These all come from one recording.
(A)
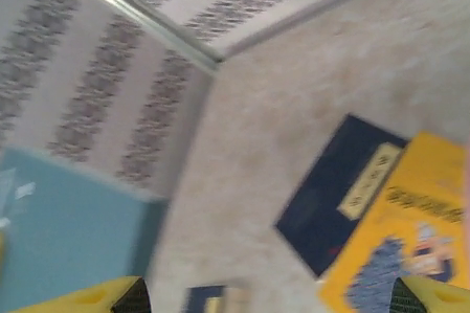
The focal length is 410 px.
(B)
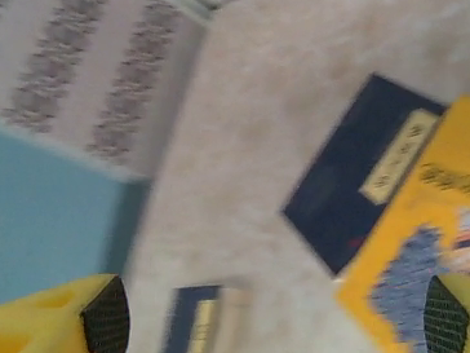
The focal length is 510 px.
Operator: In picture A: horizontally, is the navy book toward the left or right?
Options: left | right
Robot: right
